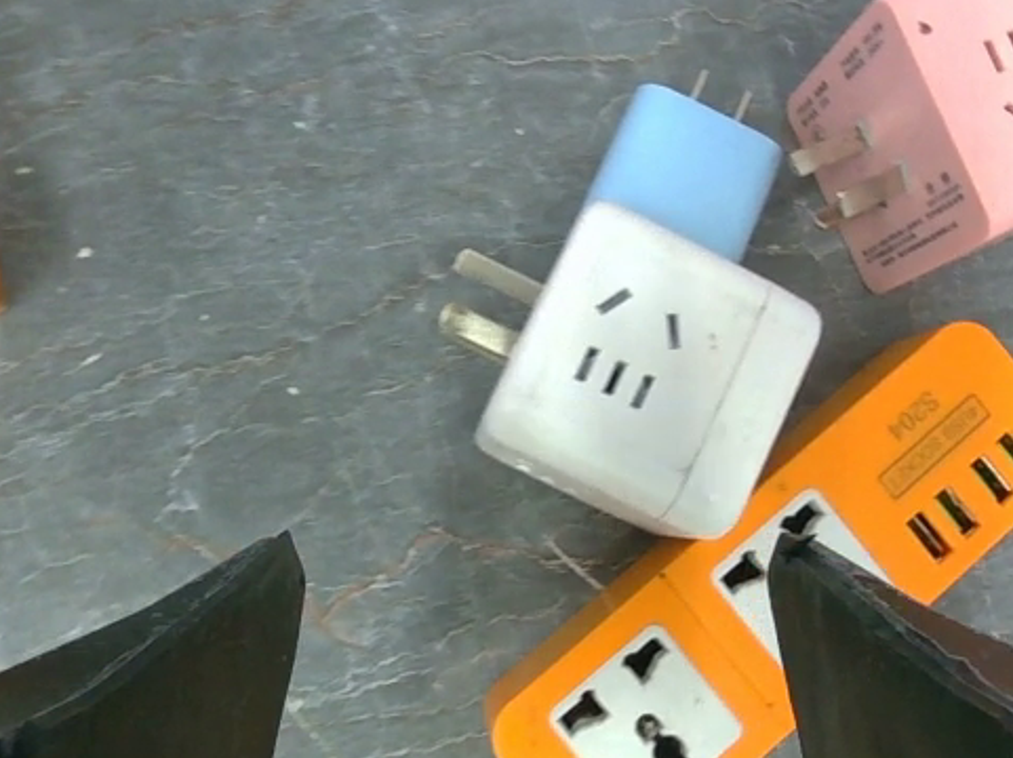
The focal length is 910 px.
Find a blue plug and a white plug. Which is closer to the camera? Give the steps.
Blue plug: at (689, 167), depth ≈ 22.2 cm
White plug: at (658, 354), depth ≈ 18.8 cm
Compare the depths: 18.8 < 22.2
Answer: white plug
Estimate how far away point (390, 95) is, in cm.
24.2
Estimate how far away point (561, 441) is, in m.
0.19
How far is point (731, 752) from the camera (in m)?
0.21
